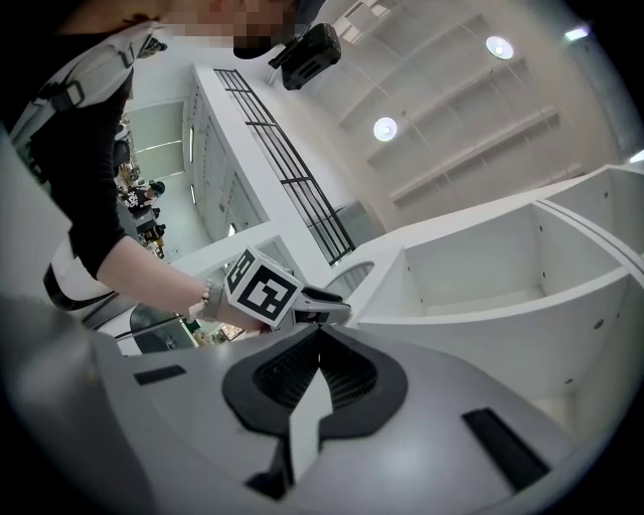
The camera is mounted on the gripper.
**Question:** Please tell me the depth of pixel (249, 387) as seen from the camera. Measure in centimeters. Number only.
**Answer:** 3.9

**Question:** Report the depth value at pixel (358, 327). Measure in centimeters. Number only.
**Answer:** 24.7

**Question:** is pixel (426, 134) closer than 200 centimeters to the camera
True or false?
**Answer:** false

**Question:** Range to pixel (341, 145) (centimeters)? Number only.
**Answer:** 337.2

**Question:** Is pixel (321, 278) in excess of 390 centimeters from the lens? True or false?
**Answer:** false

